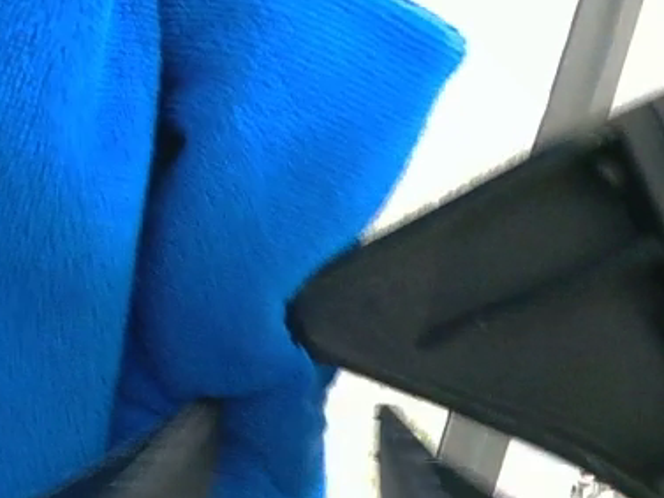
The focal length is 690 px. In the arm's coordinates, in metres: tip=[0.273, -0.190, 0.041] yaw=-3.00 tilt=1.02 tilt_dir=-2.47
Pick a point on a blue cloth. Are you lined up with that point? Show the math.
Blue cloth: pixel (66, 145)
Going straight down, the gripper lands at: (289, 417)
Error right in the image ~ -0.032 m
Error up in the image ~ 0.060 m
Image right, in the arm's axes = (cos(yaw), sin(yaw)) = (cos(-3.00), sin(-3.00)) = (-0.990, -0.141)
Image up, in the arm's axes = (-sin(yaw), cos(yaw)) = (0.141, -0.990)
Move = error right * image right + error up * image up = -0.032 * (-0.990, -0.141) + 0.060 * (0.141, -0.990) = (0.040, -0.055) m
Target = tip + move = (0.273, -0.190) + (0.040, -0.055) = (0.313, -0.245) m
Distance to move = sqrt(0.040**2 + (-0.055)**2) = 0.068 m
Lined up (within 0.02 m)? 0.068 >= 0.02, so no
